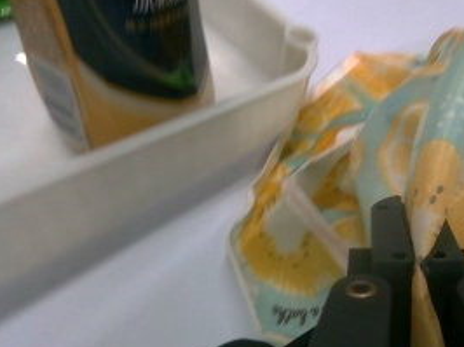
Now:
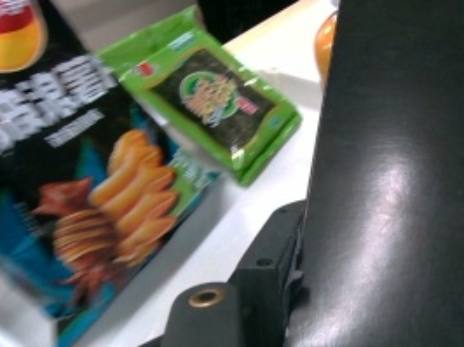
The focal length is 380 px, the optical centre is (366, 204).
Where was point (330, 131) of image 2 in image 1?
moved
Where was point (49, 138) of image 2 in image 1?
out of view
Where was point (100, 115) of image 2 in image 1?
out of view
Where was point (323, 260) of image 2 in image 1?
moved
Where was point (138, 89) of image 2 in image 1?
out of view
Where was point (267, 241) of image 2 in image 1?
on the gripper
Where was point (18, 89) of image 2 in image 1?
out of view
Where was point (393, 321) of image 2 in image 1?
moved
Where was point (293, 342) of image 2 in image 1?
moved
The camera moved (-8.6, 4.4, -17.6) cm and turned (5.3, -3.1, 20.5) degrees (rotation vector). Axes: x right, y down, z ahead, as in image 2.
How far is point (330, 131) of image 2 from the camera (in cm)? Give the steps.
Match in image 1: it moved, so can't triangulate
Depth by eye ≈ 11.0 cm
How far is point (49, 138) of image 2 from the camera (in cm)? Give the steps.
Match in image 1: out of view, so can't triangulate
Depth by eye ≈ 19.7 cm
